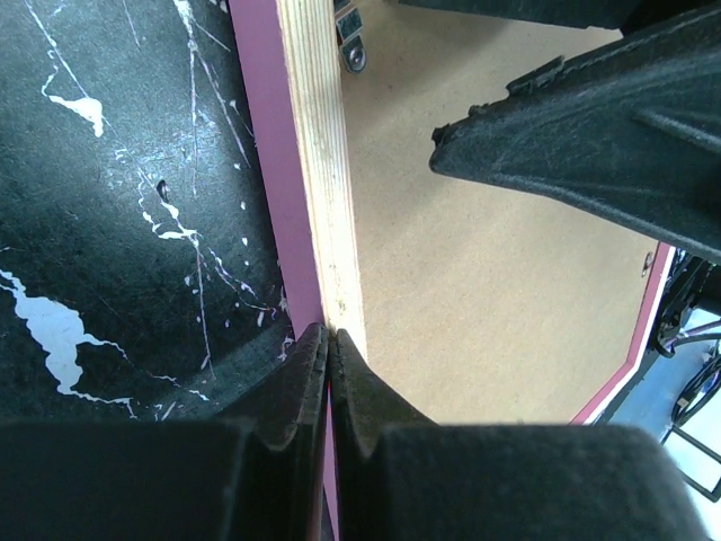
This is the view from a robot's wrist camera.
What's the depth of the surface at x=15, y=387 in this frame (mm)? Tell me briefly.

Estimated at 108 millimetres.

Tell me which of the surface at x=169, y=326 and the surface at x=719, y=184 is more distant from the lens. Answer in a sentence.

It would be the surface at x=169, y=326.

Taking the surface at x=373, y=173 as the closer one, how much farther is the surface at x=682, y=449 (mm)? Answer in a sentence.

The surface at x=682, y=449 is farther by 1913 millimetres.

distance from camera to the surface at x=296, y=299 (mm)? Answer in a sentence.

I'd estimate 149 millimetres.

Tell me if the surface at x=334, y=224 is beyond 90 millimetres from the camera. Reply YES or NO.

YES

